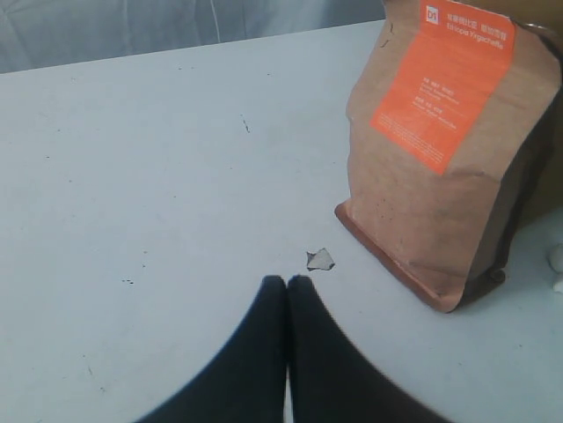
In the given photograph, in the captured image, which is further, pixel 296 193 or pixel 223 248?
pixel 296 193

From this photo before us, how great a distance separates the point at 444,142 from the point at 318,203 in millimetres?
153

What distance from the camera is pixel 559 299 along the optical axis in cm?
28.5

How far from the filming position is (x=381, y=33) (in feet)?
0.931

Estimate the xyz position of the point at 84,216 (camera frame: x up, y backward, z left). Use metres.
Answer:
(-0.021, -0.376, 0.168)

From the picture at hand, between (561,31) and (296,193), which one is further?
(296,193)

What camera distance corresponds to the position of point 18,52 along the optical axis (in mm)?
688

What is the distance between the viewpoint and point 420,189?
25.2cm

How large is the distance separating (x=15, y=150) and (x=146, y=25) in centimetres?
32.8

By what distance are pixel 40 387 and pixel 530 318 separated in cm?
30.0

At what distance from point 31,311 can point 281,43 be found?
0.517 m

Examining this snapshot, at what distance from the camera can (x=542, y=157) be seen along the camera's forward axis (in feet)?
0.742

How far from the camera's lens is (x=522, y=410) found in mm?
231

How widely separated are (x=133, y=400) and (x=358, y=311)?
145 mm

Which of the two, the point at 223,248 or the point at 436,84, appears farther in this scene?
the point at 223,248

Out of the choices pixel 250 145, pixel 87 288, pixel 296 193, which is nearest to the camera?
pixel 87 288

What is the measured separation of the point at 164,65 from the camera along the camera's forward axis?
629 mm

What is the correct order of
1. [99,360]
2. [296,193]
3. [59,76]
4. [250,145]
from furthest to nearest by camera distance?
[59,76], [250,145], [296,193], [99,360]

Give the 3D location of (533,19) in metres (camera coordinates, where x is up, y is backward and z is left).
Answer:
(0.095, -0.243, -0.141)

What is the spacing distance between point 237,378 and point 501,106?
193mm

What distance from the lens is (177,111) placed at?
516mm

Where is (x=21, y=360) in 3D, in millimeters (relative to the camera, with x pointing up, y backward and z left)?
(-104, -270, 160)

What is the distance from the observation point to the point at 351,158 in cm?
30.9
